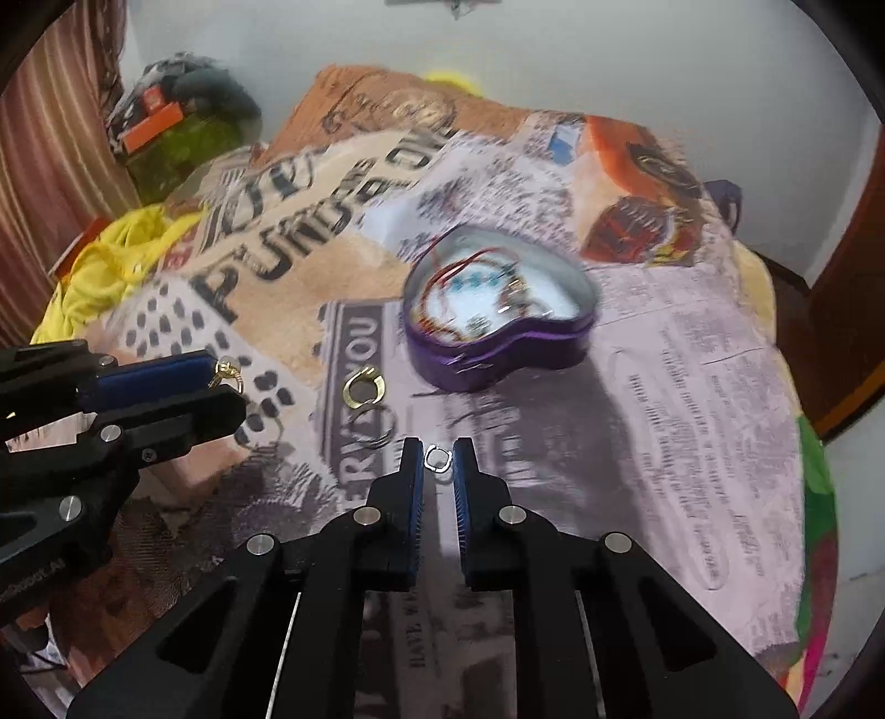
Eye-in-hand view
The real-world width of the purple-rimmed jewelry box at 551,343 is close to 9.5 cm.
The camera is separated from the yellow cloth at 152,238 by 43.5 cm.
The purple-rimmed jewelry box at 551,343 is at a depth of 15.4 cm.
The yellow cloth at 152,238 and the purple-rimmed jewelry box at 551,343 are 67.0 cm apart.
